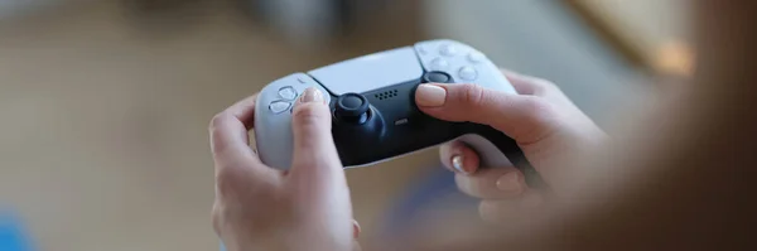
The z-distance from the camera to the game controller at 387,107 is 79 centimeters.
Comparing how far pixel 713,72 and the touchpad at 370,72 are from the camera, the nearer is pixel 713,72.
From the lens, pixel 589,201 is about 52 centimeters away.
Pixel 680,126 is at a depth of 50 centimeters.
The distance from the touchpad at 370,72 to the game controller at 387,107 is 3 centimeters.
